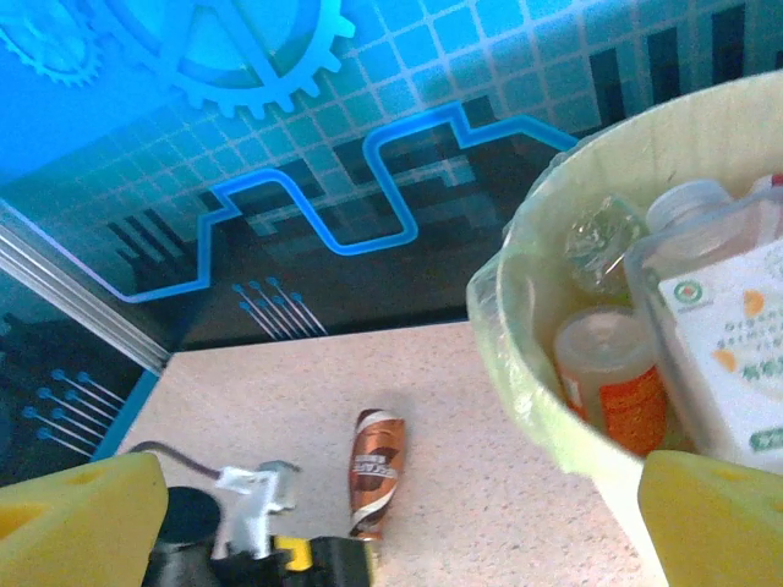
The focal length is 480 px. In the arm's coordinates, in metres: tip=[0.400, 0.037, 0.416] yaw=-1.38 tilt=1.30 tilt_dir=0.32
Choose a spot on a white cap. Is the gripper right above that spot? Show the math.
White cap: pixel (702, 195)
Where the gripper would land: below the picture
Offset right in the picture ≈ 0.124 m
Offset up in the picture ≈ 0.169 m
Picture right, in the arm's axes = (cos(yaw), sin(yaw)) = (cos(-1.38), sin(-1.38)) = (0.190, -0.982)
Picture up, in the arm's axes = (-sin(yaw), cos(yaw)) = (0.982, 0.190)
Move = offset right × picture right + offset up × picture up = 0.124 × (0.190, -0.982) + 0.169 × (0.982, 0.190) = (0.190, -0.090) m
New position = tip + move = (0.400, 0.037) + (0.190, -0.090) = (0.590, -0.053) m
Distance to move = √(0.190² + (-0.090)²) = 0.210 m
Lined up (within 0.02 m)? 0.210 ≥ 0.02, so no
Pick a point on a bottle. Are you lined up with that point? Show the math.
Bottle: pixel (705, 275)
Where the gripper would land: below the picture
Offset right in the picture ≈ 0.105 m
Offset up in the picture ≈ 0.122 m
Picture right, in the arm's axes = (cos(yaw), sin(yaw)) = (cos(-1.38), sin(-1.38)) = (0.190, -0.982)
Picture up, in the arm's axes = (-sin(yaw), cos(yaw)) = (0.982, 0.190)
Move = offset right × picture right + offset up × picture up = 0.105 × (0.190, -0.982) + 0.122 × (0.982, 0.190) = (0.140, -0.080) m
New position = tip + move = (0.400, 0.037) + (0.140, -0.080) = (0.540, -0.043) m
Distance to move = √(0.140² + (-0.080)²) = 0.161 m
Lined up (within 0.02 m)? 0.161 ≥ 0.02, so no
